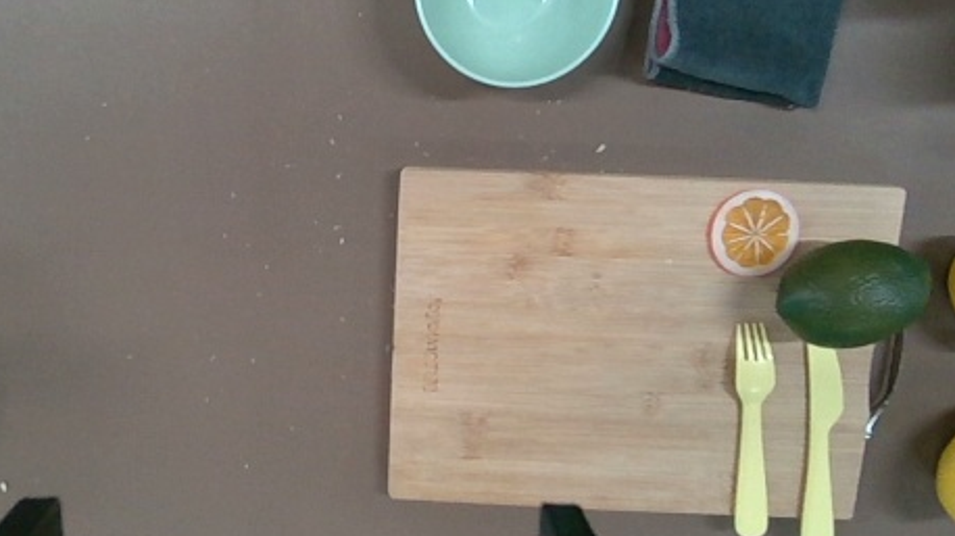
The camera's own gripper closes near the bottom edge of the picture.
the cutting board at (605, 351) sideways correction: right: 0.180 meters
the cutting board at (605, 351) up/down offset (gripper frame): down: 0.068 meters
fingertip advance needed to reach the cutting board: 0.377 meters
